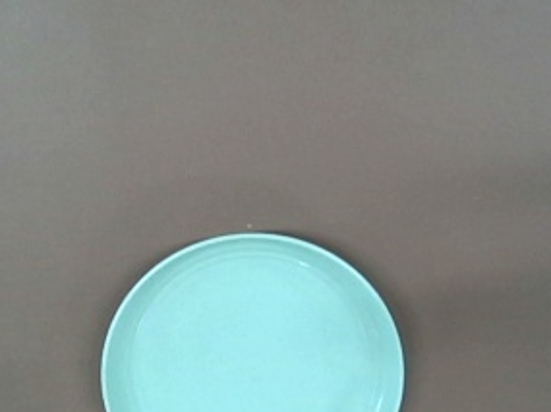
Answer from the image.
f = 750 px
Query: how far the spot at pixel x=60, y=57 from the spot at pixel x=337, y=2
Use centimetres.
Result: Best guess: 17.5 cm.
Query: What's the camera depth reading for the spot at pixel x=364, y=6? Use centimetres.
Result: It's 47.0 cm away.
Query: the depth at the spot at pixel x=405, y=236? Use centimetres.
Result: The spot at pixel x=405, y=236 sits about 49.5 cm away.
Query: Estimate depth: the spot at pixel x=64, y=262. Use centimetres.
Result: Its depth is about 49.4 cm.
